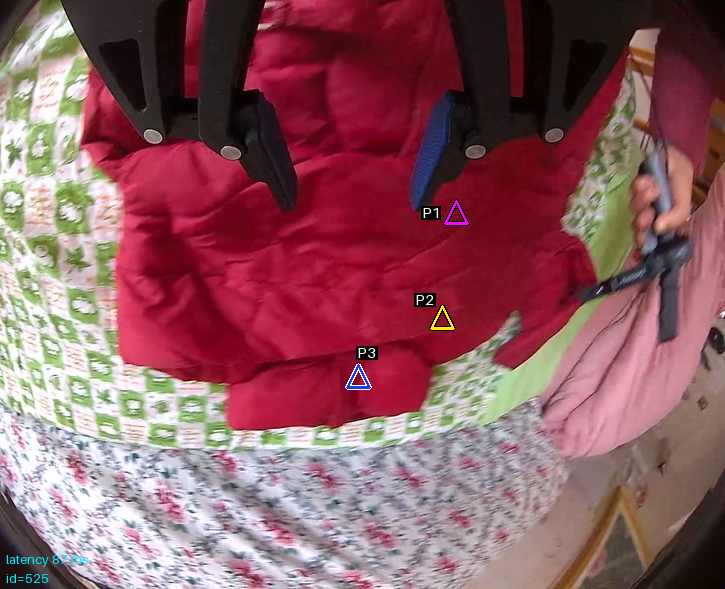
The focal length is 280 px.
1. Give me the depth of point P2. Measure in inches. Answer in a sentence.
The depth is 9.2 in.
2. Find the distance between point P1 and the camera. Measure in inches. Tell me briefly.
Somewhere near 7.3 in.
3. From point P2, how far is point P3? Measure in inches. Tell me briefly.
Just about 5.1 in.
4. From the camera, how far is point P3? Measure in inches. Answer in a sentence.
It's 12.0 in away.
